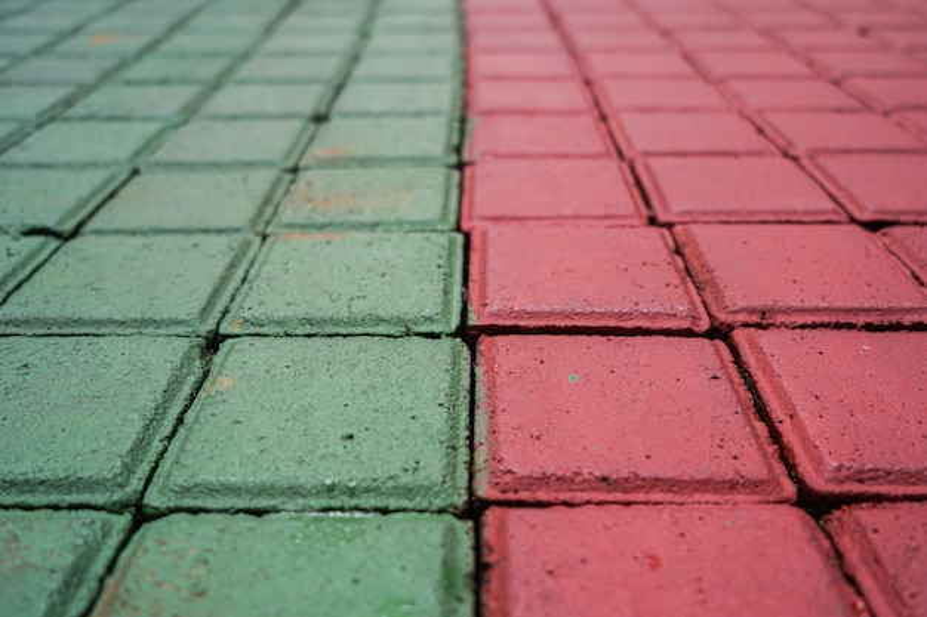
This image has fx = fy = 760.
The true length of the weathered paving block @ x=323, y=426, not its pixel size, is 20.0cm.
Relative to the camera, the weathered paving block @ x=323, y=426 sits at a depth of 51.0cm.
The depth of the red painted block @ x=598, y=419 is 51.2cm.
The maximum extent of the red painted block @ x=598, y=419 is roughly 19.5cm.
